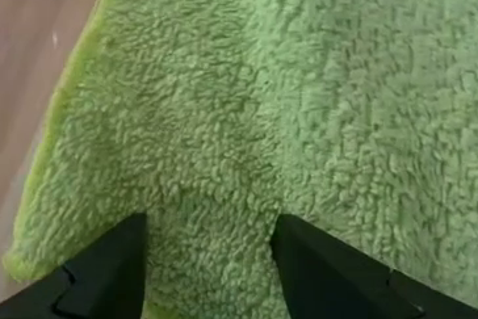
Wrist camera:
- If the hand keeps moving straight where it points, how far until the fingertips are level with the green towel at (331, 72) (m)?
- 0.012 m
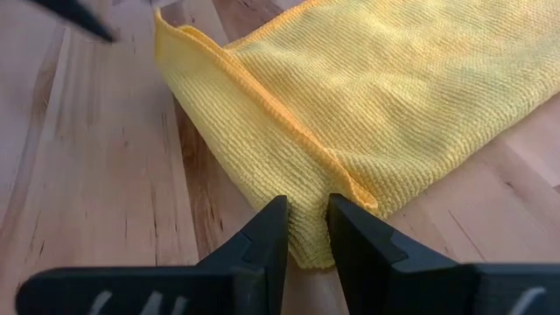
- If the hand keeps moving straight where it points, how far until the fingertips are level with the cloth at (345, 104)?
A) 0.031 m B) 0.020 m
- A) 0.031 m
